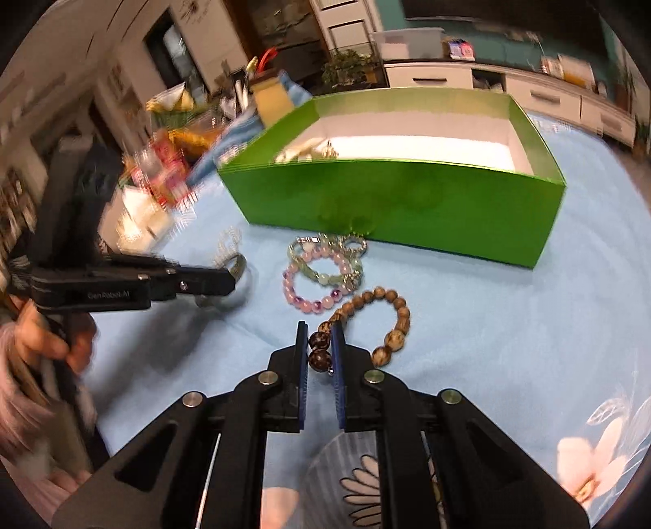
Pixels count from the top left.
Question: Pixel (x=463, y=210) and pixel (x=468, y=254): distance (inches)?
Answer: 1.6 inches

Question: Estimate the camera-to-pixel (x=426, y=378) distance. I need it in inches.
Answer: 4.7 inches

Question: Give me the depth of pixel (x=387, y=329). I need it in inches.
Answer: 5.7 inches

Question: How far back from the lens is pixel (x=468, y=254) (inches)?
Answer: 6.2 inches

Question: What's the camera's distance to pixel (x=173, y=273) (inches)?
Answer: 5.6 inches

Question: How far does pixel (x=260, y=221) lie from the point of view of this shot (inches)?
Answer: 9.9 inches

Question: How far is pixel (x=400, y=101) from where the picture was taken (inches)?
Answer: 10.2 inches

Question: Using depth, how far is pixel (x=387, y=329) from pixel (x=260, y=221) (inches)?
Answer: 6.7 inches

